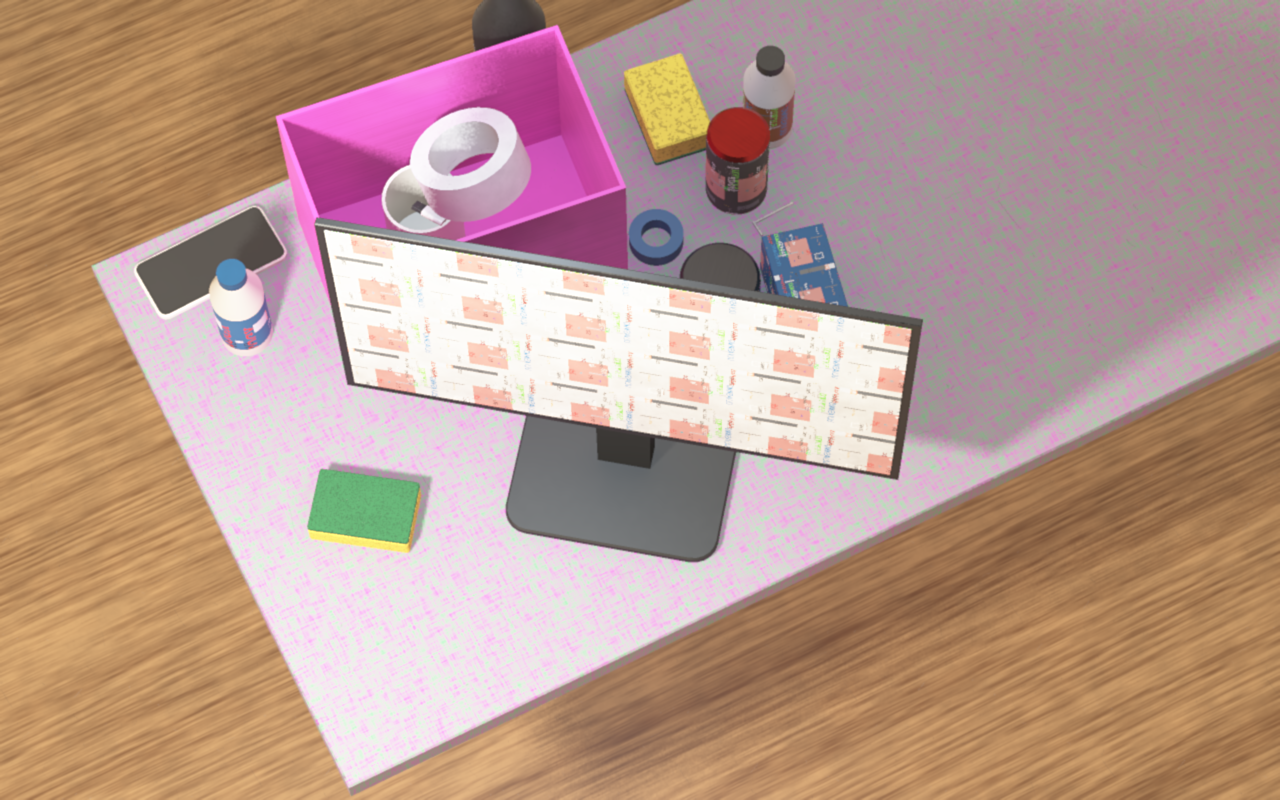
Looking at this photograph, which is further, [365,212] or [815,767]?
[815,767]

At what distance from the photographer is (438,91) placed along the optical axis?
3438 mm

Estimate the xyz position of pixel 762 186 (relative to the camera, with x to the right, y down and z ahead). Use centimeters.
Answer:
(12.9, -22.5, 353.9)

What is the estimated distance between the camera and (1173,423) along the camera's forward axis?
4349 millimetres

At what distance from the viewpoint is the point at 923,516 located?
11.283 feet

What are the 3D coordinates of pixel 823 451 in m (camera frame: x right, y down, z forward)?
(0.180, 0.050, 3.292)

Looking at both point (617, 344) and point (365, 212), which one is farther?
point (365, 212)

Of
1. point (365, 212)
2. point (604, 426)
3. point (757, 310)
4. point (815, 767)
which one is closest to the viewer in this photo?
point (757, 310)

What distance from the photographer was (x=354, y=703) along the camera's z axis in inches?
131.73

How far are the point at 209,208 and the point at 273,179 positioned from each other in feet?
0.31

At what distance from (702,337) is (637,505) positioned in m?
0.35

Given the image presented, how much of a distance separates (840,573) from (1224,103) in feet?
3.01

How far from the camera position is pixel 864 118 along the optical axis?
362.0cm

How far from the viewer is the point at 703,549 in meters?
3.40

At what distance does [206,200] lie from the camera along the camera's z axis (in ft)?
14.76

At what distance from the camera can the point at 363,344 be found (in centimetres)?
327.3

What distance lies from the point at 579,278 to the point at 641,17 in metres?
1.61

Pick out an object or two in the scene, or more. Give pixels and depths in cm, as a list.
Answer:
- USB stick (427, 213): 345.0 cm
